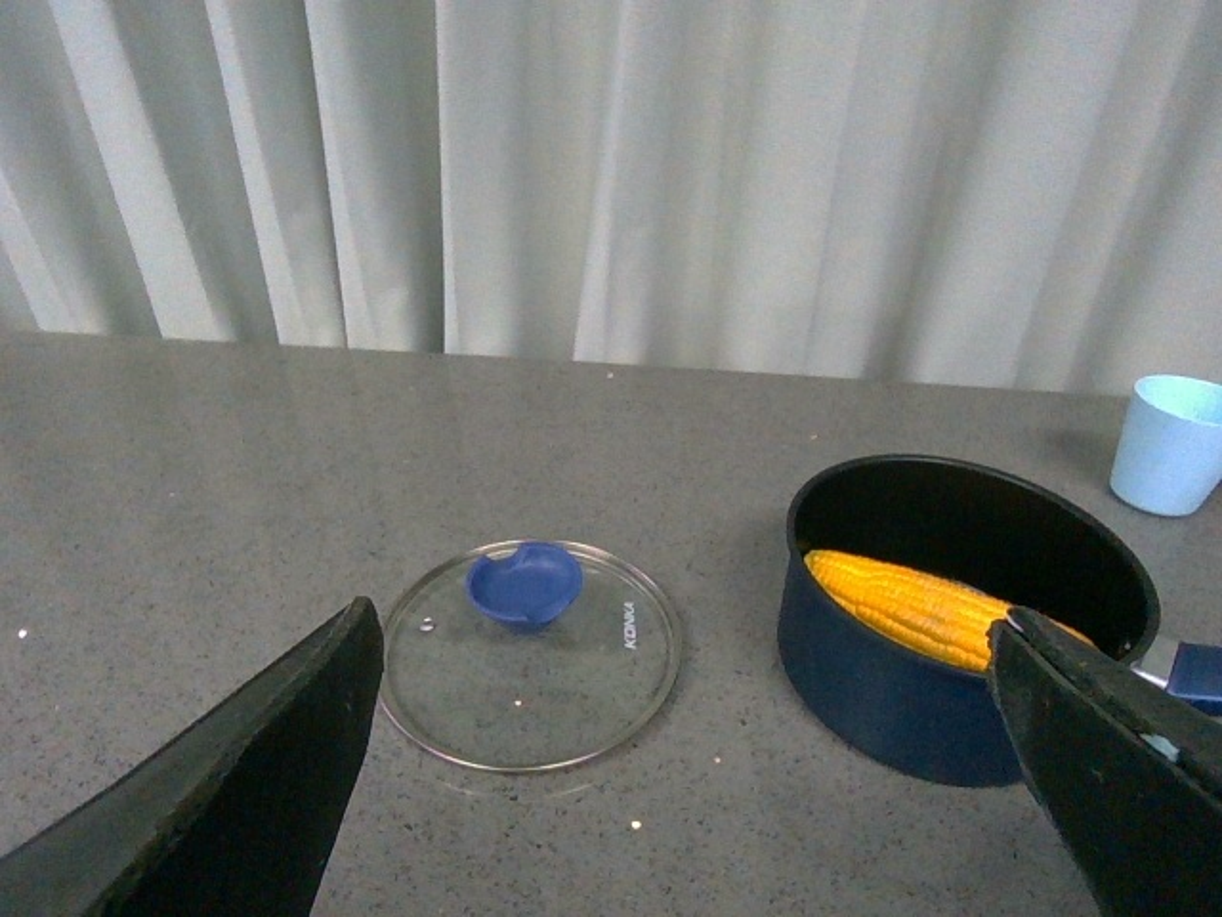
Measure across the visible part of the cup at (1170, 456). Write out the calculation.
Physical span ≈ 10.0 cm
Edge pixels: (1157, 512), (1190, 378)
Span in pixels = sqrt((1190 - 1157)^2 + (512 - 378)^2) = 138 px
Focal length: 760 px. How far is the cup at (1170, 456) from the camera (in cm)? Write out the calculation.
Depth = focal length * physical span / span in pixels = 760 * 10.0 / 138 = 55.1 cm
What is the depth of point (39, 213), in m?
0.719
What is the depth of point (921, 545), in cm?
46.0
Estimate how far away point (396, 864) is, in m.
0.315
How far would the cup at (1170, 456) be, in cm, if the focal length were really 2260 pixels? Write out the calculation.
Depth = focal length * physical span / span in pixels = 2260 * 10.0 / 138 = 163.8 cm
